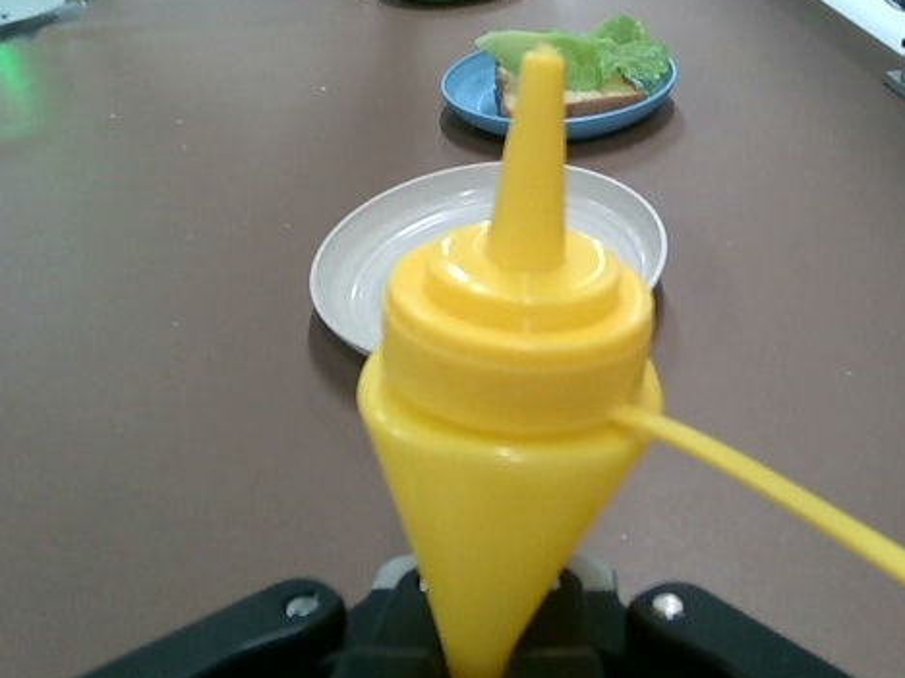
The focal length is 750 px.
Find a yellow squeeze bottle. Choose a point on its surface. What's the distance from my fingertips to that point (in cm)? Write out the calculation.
Where the fingertips would meet: pixel (512, 528), depth ≈ 16.4 cm
Yellow squeeze bottle: pixel (515, 340), depth ≈ 9.0 cm
Ahead = object depth - fingertip depth = 9.0 - 16.4 = -7.4 cm
Right of the fingertips ≈ 0.5 cm
Down from the fingertips ≈ -5.0 cm
Total distance = sqrt(ahead^2 + right^2 + down^2) = sqrt((-7.4)^2 + 0.5^2 + (-5.0)^2) = 8.9 cm
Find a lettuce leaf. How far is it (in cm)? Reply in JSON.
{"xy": [619, 49], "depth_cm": 63.1}
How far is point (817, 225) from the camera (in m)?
0.47
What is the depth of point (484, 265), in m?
0.10
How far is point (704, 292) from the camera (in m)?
0.42
